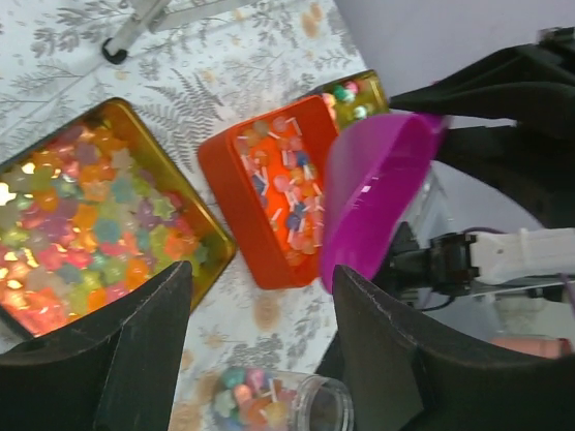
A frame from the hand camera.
Pixel x=475, y=361 — depth? (Unit: millimetres)
Answer:
62 millimetres
What is the distance between the camera and pixel x=538, y=382? (Unit: millimetres)
Answer:
43 millimetres
Which is at less depth: pixel x=456, y=358 or pixel x=352, y=61?
Answer:
Pixel x=456, y=358
